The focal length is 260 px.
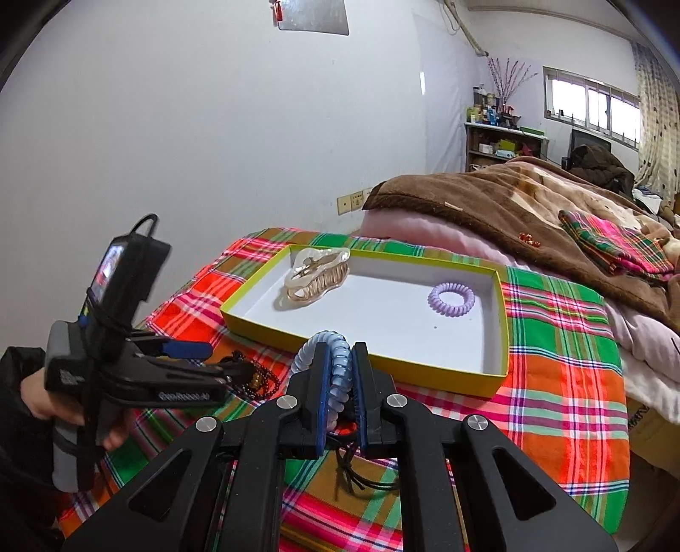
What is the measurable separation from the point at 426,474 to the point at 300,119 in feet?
3.861

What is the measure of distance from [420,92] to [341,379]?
1821mm

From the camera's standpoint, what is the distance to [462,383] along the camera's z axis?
0.174 m

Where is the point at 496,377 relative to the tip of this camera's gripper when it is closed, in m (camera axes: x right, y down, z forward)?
(0.115, 0.032, 0.029)

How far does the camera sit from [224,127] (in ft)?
2.496

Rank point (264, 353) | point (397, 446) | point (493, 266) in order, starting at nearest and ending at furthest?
point (397, 446)
point (264, 353)
point (493, 266)

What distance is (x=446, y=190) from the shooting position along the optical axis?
52.1 cm

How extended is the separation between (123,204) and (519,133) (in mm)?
2499

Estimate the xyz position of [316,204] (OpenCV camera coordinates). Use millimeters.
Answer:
(-99, -379, 1188)

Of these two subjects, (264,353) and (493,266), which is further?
(493,266)

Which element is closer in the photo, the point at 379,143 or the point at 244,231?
the point at 244,231

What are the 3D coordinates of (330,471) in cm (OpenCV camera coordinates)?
(-0.6, 13.0, 14.9)

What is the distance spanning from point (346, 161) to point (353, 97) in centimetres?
34.6

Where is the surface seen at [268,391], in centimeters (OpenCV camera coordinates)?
(-6.0, 9.3, 21.0)

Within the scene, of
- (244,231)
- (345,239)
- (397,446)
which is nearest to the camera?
(397,446)

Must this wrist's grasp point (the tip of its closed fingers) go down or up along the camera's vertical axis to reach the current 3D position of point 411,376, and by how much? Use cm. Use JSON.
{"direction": "down", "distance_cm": 3.5}

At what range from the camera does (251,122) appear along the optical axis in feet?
2.685

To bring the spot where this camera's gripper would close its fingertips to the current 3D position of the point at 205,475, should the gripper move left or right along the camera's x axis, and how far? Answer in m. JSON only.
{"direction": "left", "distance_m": 0.034}

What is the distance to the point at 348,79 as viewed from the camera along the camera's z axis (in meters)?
0.973

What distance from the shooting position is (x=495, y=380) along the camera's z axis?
160mm

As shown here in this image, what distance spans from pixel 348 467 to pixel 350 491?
0.062 feet

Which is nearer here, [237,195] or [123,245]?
[123,245]

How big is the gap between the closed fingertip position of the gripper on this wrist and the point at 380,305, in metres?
0.163

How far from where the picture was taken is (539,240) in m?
0.435

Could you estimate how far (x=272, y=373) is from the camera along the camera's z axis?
0.742 ft

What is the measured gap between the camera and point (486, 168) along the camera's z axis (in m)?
0.804

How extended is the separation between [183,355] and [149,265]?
0.135 meters
